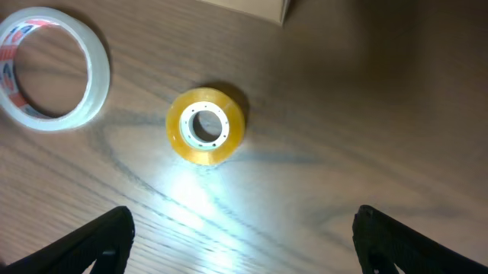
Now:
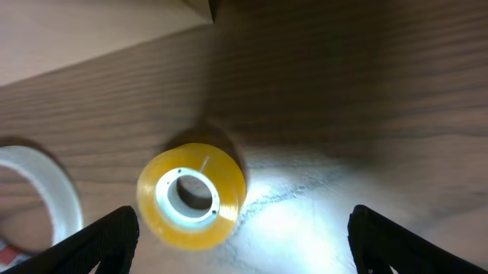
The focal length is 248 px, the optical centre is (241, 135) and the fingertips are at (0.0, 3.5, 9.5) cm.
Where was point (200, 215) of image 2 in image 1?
[203, 141]
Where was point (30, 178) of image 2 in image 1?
[85, 53]
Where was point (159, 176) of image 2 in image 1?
[190, 103]
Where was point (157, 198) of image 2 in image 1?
[181, 117]
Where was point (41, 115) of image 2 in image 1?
[116, 11]
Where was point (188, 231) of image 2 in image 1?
[191, 148]
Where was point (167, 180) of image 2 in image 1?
[193, 108]
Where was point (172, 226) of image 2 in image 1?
[183, 139]
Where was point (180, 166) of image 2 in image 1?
[209, 102]
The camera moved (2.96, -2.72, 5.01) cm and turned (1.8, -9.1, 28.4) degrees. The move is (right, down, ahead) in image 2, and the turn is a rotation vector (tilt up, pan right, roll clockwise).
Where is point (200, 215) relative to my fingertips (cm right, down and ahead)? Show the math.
Match in image 1: (203, 141)
Lens distortion: small
Corrected for the turn = (203, 141) rotated by (-1.8, 9.1, -28.4) degrees = (250, 156)
Shift in y = 156 - 215 = -59 px
Pixels from centre = 156 - 135 = 21 px
Depth = (focal length * move down - pixels from centre * move ahead) / shift = (248 * (-2.72) - 21 * 5.01) / (-59) = (-674.56 - 105.21) / (-59) = -779.77 / (-59) = 13.2 cm
Right of the camera = (x - centre x) * depth / focal length = (200 - 241) * 13.2 / 248 = -2.2 cm
Down from the camera = (y - centre y) * depth / focal length = (215 - 135) * 13.2 / 248 = 4.3 cm
From the fingertips = (right, down, depth) - fingertips = (-2.2, 4.3, 13.2) - (0.0, 3.5, 9.5) = (-2.2, 0.8, 3.7) cm
Is that point where the fingertips would close? no
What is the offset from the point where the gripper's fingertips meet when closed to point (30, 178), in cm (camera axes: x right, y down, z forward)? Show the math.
Match in image 1: (85, 53)
Lens distortion: small
Corrected for the turn = (85, 53) rotated by (-1.8, 9.1, -28.4) degrees = (119, 135)
Shift in x = 119 - 30 = 89 px
Pixels from centre = 119 - 241 = -122 px
Depth = (focal length * move right - pixels from centre * move ahead) / shift = (248 * 2.96 - (-122) * 5.01) / 89 = (734.08 - (-611.22)) / 89 = 1345.3 / 89 = 15.1 cm
Right of the camera ≈ -13.0 cm
Down from the camera ≈ 2.6 cm
From the fingertips = (right, down, depth) - fingertips = (-13.0, 2.6, 15.1) - (0.0, 3.5, 9.5) = (-13.0, -0.9, 5.6) cm
Is that point where the fingertips would close? no
